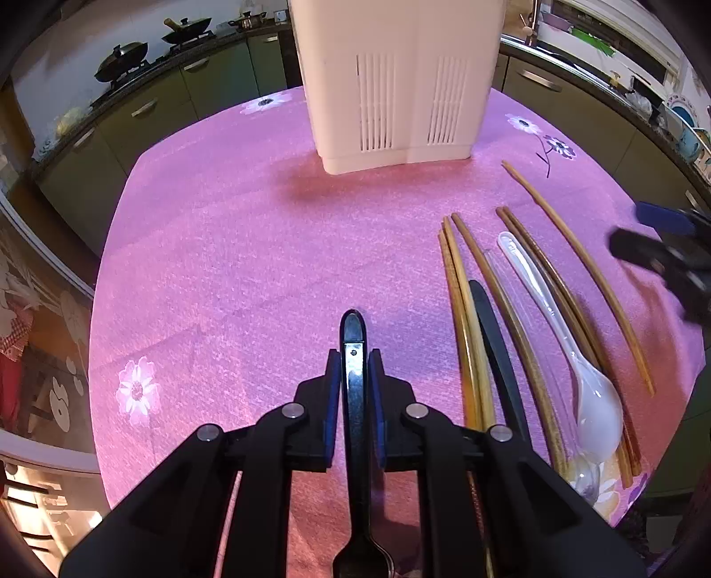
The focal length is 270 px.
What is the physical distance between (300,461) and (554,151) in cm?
37.0

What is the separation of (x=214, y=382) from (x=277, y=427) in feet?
0.25

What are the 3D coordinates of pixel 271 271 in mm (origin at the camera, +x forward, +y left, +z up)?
(159, 49, 12)

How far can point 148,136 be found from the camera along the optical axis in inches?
34.69

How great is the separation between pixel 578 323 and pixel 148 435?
26.9cm

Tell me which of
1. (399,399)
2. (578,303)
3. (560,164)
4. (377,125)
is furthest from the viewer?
(560,164)

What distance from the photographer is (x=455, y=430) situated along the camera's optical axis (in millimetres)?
70

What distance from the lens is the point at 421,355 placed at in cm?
13.1

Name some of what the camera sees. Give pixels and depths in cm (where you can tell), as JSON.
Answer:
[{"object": "white spoon", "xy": [596, 409]}, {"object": "white utensil holder", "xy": [396, 89], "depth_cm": 14.1}, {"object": "black fork", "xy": [353, 327], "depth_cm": 13.5}, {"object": "pink flowered cloth", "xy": [222, 267], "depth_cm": 16.3}, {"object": "black utensil", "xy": [496, 343], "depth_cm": 13.0}]

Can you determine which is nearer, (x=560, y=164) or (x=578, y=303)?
(x=578, y=303)

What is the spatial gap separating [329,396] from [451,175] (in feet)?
0.62

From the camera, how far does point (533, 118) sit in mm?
274

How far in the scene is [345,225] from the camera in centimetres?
17.4

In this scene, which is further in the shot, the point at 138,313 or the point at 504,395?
the point at 138,313

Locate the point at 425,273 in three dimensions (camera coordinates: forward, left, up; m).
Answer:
(0.154, -0.042, 0.010)

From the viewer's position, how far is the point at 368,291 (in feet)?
0.49

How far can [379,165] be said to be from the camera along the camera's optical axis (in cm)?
20.1

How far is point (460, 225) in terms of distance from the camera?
169mm
